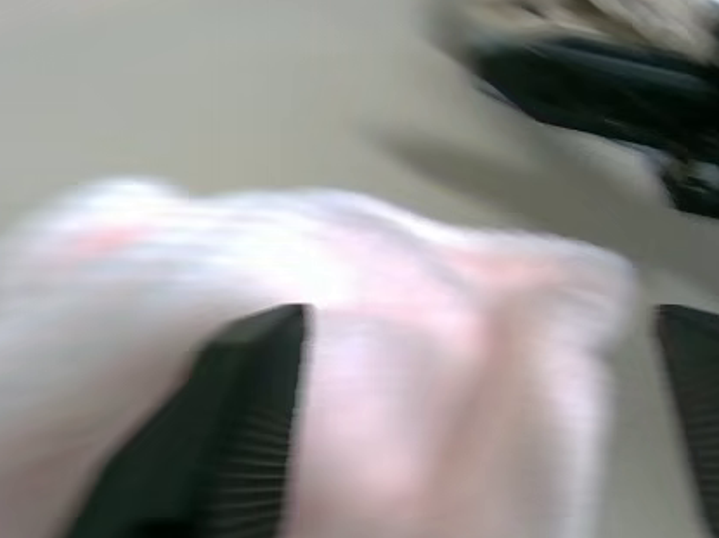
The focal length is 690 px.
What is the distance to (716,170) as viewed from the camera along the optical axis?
0.195m

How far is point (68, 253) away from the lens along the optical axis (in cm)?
14.9

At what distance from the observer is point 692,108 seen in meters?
0.187

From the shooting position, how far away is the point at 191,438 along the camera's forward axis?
6.9 cm

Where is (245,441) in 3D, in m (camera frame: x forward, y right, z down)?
(0.073, -0.012, 0.018)

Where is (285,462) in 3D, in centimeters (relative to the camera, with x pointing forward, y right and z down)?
(8.8, -0.9, 2.5)

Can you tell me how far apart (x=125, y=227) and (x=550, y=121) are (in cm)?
12.5

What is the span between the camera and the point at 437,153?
261 millimetres

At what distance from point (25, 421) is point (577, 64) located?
165mm

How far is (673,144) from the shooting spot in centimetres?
19.5

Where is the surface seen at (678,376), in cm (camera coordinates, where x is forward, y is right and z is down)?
(9.7, 4.7, 1.6)

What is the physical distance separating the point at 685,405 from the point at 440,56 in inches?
10.36

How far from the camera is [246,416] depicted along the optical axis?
0.075 m

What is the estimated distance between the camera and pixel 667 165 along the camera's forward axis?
0.203 meters

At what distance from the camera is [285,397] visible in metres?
0.090
